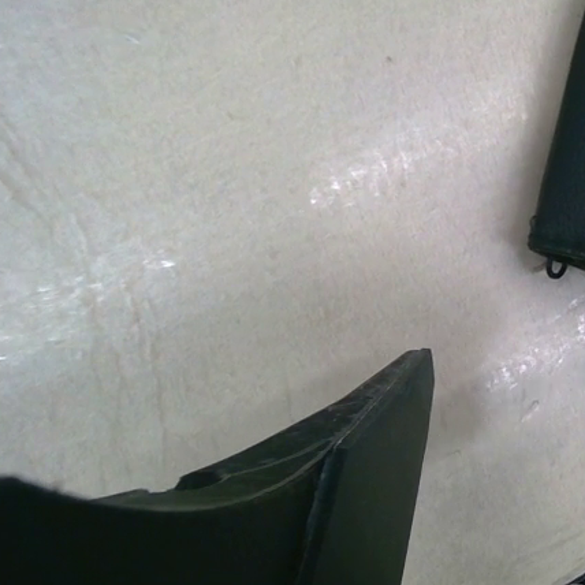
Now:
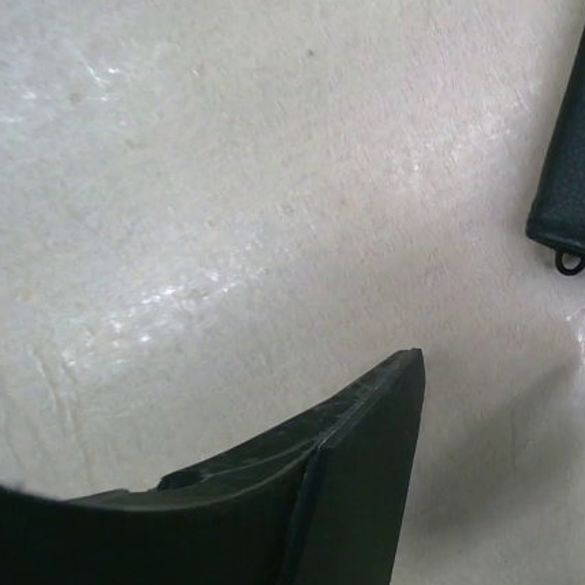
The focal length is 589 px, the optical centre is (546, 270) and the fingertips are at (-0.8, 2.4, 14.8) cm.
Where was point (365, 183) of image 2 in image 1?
[422, 171]
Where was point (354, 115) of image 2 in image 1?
[419, 114]
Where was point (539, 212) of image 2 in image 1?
[537, 228]
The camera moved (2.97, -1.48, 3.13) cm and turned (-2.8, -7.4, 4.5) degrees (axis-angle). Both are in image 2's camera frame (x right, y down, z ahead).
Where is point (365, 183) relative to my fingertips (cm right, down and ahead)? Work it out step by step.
Same point in image 1: (422, 171)
Lens distortion: small
With the camera's turn undone = (422, 171) rotated by (2.8, 7.4, -4.5) degrees = (491, 150)
Shift in x = 491 − 365 = 126 px
Pixels from centre = 491 − 546 = -55 px
Depth = (focal length × move right − pixels from centre × move ahead) / shift = (589 × 2.97 − (-55) × 3.13) / 126 = (1749.33 − (-172.15)) / 126 = 1921.48 / 126 = 15.2 cm
Right of the camera = (x − centre x) × depth / focal length = (365 − 546) × 15.2 / 589 = -4.7 cm
Down from the camera = (y − centre y) × depth / focal length = (183 − 270) × 15.2 / 589 = -2.2 cm
Offset = (right, down, depth) − fingertips = (-4.7, -2.2, 15.2) − (-0.8, 2.4, 14.8) = (-3.9, -4.6, 0.4) cm
Is that point where the fingertips would close? no
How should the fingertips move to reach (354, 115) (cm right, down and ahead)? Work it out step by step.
Same point in image 1: (419, 114)
Lens distortion: small
With the camera's turn undone = (419, 114) rotated by (2.8, 7.4, -4.5) degrees = (483, 94)
Shift in x = 483 − 354 = 129 px
Pixels from centre = 483 − 546 = -63 px
Depth = (focal length × move right − pixels from centre × move ahead) / shift = (589 × 2.97 − (-63) × 3.13) / 129 = (1749.33 − (-197.19)) / 129 = 1946.52 / 129 = 15.1 cm
Right of the camera = (x − centre x) × depth / focal length = (354 − 546) × 15.1 / 589 = -4.9 cm
Down from the camera = (y − centre y) × depth / focal length = (115 − 270) × 15.1 / 589 = -4.0 cm
Offset = (right, down, depth) − fingertips = (-4.9, -4.0, 15.1) − (-0.8, 2.4, 14.8) = (-4.1, -6.4, 0.3) cm
Is that point where the fingertips would close? no
